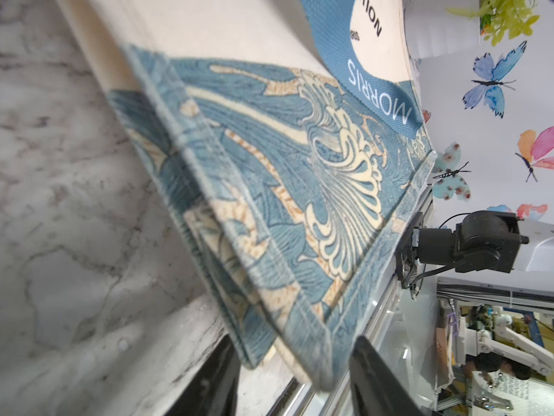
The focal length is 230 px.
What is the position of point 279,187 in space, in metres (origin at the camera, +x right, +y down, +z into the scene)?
(0.001, -0.007, 0.080)

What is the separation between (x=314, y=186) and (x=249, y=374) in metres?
0.12

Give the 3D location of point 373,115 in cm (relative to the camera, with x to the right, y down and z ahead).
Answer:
(7.4, -6.5, 17.2)

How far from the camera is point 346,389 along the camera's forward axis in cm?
22.4

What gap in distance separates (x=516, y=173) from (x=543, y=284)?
29.2 centimetres

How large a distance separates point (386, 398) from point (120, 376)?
3.77 inches

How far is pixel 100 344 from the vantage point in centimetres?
8.8

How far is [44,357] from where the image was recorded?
78 mm

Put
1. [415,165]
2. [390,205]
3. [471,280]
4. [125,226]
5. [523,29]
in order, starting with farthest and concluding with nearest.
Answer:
[471,280] > [523,29] > [415,165] > [390,205] > [125,226]

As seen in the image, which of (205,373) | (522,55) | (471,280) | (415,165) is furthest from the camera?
(471,280)

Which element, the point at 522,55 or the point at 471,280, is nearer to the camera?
the point at 522,55

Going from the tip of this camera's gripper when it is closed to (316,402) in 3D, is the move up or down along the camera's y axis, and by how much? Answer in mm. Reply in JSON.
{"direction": "down", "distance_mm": 99}

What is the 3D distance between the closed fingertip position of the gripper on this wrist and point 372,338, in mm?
236

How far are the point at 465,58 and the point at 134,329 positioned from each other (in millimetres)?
763

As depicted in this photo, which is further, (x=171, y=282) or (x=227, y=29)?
(x=171, y=282)

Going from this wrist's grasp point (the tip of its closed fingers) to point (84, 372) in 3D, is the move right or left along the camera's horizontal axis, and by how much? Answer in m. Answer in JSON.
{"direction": "left", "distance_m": 0.073}

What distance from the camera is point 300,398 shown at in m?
0.17

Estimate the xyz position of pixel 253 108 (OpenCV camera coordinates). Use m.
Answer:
(-0.008, -0.032, 0.081)

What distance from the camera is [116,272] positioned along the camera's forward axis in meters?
0.09

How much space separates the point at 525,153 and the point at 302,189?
0.72m

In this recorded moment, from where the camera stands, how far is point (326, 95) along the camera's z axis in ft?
0.40

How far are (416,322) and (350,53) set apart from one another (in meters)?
0.48

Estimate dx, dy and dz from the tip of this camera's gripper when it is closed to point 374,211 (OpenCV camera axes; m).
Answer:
(0.051, -0.050, 0.039)

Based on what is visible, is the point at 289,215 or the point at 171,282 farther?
the point at 171,282

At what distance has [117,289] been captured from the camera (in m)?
0.09

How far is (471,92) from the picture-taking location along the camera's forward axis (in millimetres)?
536

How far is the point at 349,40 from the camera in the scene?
0.15 meters
